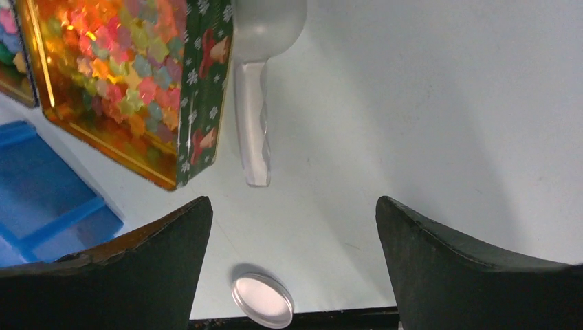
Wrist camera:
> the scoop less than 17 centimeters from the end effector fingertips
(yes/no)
Yes.
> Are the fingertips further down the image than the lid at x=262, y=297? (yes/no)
No.
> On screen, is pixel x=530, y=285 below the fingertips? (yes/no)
Yes.
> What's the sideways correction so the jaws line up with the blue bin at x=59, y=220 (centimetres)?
Left: 29.7 centimeters.
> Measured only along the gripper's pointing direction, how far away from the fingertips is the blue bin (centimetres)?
10.1 centimeters.
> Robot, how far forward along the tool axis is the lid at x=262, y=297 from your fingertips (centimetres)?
2.7 centimeters.
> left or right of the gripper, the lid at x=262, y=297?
Left.
